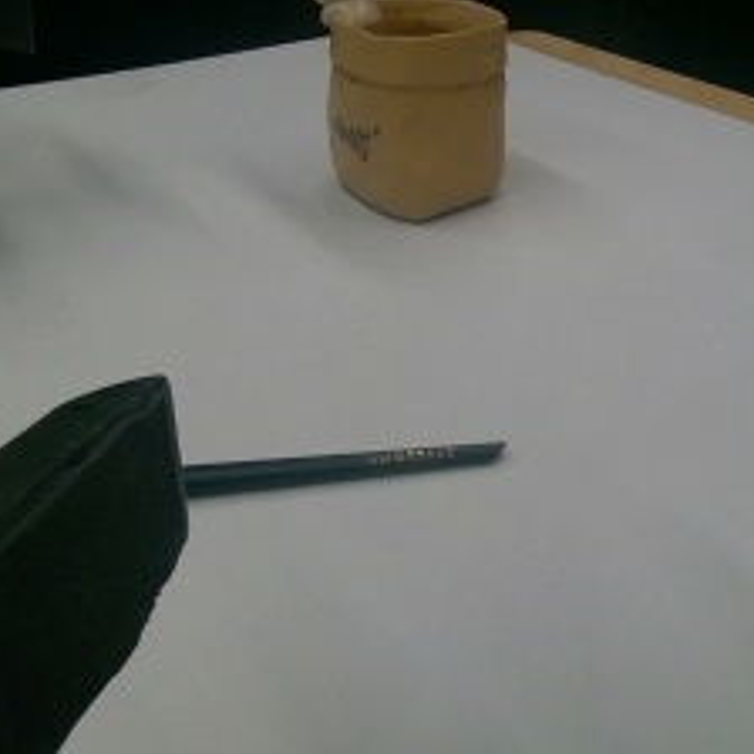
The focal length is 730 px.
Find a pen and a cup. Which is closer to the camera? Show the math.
Pen: pixel (260, 476), depth ≈ 19.3 cm
Cup: pixel (419, 65), depth ≈ 28.0 cm
Depths: 19.3 < 28.0
Answer: pen
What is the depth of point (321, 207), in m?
0.33
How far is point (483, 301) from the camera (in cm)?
27.0
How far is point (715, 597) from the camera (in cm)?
16.9
